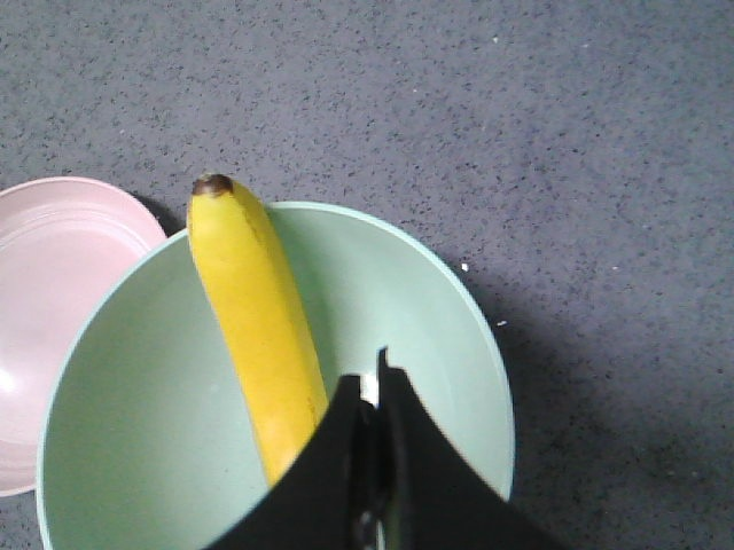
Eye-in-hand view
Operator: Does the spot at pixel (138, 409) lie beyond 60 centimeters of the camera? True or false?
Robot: false
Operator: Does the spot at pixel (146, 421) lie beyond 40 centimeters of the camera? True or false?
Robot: false
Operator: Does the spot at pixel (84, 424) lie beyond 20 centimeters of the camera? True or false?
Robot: true
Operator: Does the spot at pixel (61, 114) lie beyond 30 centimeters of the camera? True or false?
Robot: true
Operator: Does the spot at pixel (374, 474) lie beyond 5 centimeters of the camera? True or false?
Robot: true
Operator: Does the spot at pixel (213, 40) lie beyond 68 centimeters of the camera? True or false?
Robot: false
